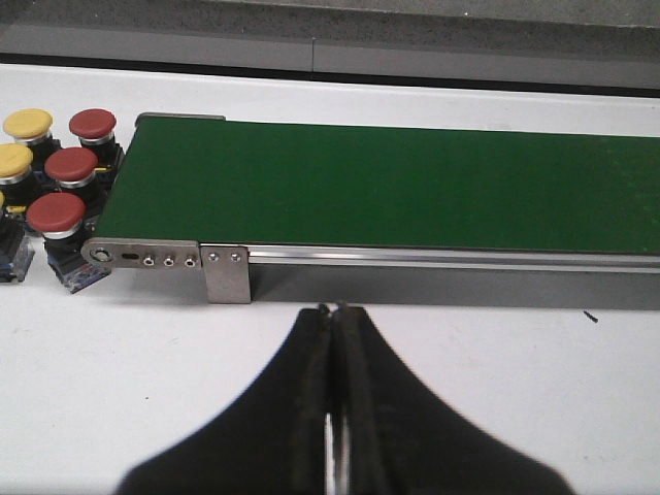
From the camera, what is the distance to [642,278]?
45.5cm

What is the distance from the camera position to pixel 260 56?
2.084 feet

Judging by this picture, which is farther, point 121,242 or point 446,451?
point 121,242

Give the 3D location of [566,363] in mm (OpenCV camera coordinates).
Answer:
(181, 107, 391)

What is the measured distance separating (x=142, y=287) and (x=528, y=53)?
1.711 feet

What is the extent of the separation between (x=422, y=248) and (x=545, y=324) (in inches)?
5.25

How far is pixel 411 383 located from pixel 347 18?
0.57 m

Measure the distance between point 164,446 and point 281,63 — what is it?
0.47 meters

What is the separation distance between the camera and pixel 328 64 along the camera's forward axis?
644mm

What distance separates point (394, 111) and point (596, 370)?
35.8cm

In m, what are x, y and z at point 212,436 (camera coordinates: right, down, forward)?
(-0.016, 0.028, 0.067)

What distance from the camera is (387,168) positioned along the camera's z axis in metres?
0.43

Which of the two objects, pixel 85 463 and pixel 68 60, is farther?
pixel 68 60

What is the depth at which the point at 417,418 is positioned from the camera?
73 millimetres

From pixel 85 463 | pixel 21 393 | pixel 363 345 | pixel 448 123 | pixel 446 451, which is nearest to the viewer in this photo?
pixel 446 451

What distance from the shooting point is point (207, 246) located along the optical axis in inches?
14.15

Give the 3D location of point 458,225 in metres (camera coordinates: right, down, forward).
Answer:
(0.098, 0.001, 0.387)

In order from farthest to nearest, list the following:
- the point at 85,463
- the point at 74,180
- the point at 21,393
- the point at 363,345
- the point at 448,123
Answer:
the point at 448,123 → the point at 74,180 → the point at 21,393 → the point at 85,463 → the point at 363,345

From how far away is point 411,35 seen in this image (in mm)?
611

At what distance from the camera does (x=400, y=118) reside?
1.985 feet

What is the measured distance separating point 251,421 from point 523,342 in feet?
1.23

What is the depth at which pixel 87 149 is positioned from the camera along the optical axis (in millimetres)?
443

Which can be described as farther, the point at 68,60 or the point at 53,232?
the point at 68,60
